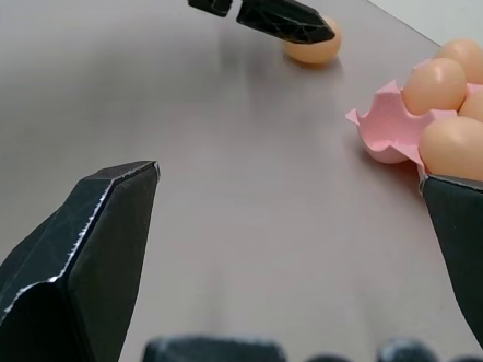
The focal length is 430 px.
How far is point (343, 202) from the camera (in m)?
0.264
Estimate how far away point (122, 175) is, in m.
0.082
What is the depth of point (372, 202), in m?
0.266
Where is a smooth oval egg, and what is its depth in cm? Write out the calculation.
Position in the image: (436, 85)
Edges: (401, 90), (465, 82)
Apparent size = sqrt((465 - 401)^2 + (90 - 82)^2) = 64 px
Actual size ≈ 4.2 cm
Distance = focal length * actual size / apparent size = 430 * 4.2 / 64 = 28.2 cm
